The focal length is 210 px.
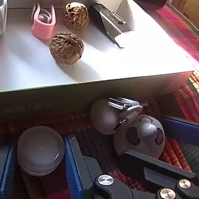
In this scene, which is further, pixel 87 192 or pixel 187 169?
pixel 187 169

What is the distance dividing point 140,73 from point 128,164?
0.383ft

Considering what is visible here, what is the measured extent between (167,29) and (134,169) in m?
0.294

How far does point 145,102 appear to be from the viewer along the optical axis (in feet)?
0.648

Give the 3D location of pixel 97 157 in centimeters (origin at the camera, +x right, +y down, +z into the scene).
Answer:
(0.0, 4.0, 14.3)

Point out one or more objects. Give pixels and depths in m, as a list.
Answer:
- stapler [109,22]: 0.230 m
- green box [4,108]: 0.110 m
- round white cap [40,151]: 0.109 m

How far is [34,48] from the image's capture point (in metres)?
0.180

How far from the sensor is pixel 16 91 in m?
0.104

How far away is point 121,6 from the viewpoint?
0.280 m

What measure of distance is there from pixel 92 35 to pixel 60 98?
12.4cm

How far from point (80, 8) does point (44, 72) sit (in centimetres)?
8.7

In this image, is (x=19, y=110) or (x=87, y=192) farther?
(x=19, y=110)

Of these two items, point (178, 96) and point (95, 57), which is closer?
point (95, 57)

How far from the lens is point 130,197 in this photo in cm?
7.6

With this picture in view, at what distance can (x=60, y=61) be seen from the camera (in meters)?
0.176

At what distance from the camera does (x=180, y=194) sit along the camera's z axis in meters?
0.089

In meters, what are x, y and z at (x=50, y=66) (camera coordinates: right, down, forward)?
(-0.042, -0.029, 0.174)

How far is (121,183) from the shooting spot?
0.276ft
